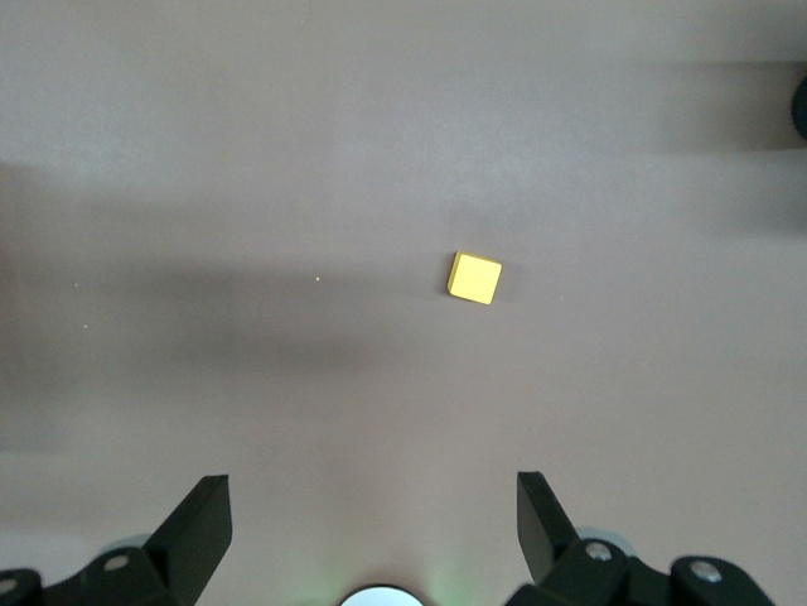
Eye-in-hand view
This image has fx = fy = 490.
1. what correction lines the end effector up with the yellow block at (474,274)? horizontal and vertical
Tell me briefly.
Move the gripper 0.095 metres right and 0.047 metres up.
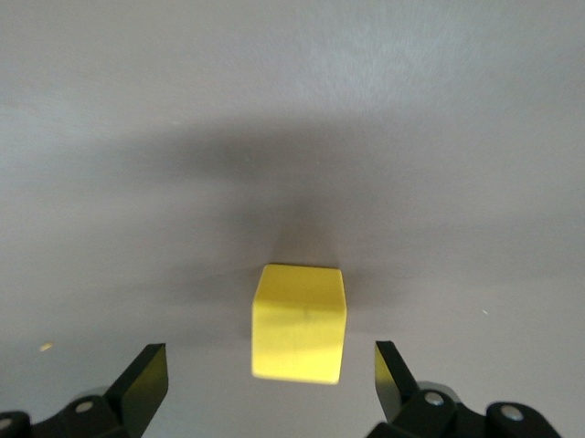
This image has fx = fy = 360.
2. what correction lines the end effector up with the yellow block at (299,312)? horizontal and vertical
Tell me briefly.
Move the gripper 0.014 metres right and 0.006 metres up.
